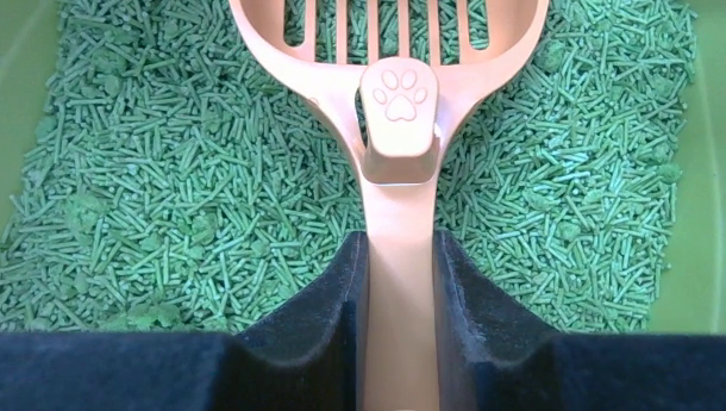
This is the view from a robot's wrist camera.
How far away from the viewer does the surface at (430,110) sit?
Approx. 126 mm
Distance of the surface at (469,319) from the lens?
Approx. 83 mm
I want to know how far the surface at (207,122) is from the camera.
Approx. 195 mm
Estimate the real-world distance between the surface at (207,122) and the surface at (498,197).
Approx. 111 mm
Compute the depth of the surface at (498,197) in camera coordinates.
Approx. 189 mm
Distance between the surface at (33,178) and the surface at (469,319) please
Approx. 173 mm
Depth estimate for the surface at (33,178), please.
Approx. 191 mm
